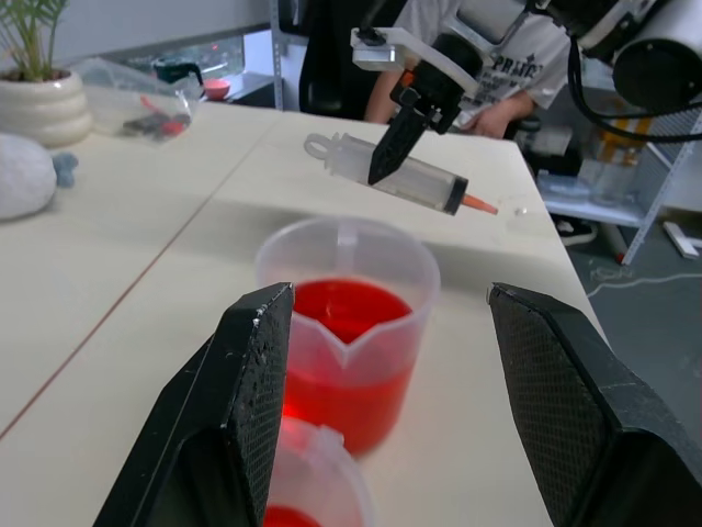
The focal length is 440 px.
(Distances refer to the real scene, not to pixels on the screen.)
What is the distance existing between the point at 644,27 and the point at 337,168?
0.770 ft

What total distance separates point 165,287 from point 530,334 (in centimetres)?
30.6

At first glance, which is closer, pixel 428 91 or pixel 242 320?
pixel 242 320

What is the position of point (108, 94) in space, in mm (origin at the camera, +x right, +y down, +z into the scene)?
(-320, -225, 563)

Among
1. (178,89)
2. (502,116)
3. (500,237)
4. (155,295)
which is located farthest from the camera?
(502,116)

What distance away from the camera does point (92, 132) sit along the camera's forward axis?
0.55 meters

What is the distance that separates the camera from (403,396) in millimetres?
240

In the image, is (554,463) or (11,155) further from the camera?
(11,155)

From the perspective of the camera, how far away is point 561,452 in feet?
0.23

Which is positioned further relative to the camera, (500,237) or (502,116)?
(502,116)

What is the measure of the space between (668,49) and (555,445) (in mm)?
324

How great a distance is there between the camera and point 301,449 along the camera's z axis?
165 mm

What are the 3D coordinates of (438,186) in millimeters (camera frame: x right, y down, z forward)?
(70, -64, 350)

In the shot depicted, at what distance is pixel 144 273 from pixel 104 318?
0.05m

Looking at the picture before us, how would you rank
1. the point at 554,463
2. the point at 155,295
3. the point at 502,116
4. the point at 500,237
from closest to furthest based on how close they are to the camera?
1. the point at 554,463
2. the point at 155,295
3. the point at 500,237
4. the point at 502,116

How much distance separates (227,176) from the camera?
1.618 feet

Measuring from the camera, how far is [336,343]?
0.18 meters

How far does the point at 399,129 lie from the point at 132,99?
431mm

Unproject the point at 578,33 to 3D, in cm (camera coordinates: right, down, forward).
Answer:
(16.4, -16.8, 30.8)

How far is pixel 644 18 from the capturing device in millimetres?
290

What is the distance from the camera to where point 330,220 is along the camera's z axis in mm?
246

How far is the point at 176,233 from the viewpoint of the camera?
1.280ft

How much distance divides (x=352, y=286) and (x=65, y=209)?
1.030ft
